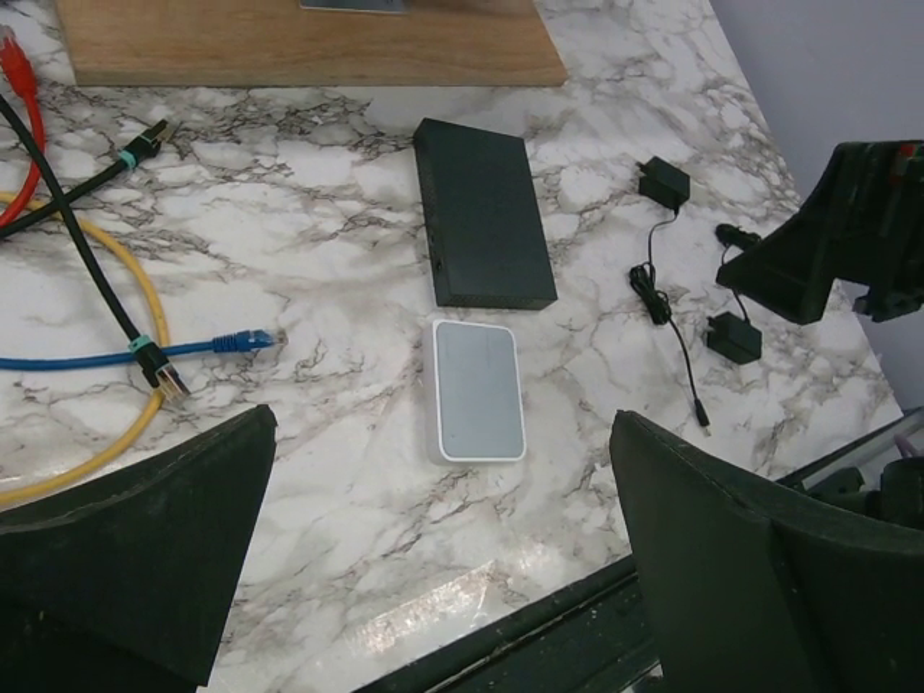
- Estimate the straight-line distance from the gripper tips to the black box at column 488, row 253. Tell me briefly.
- Close to 31.6 cm.
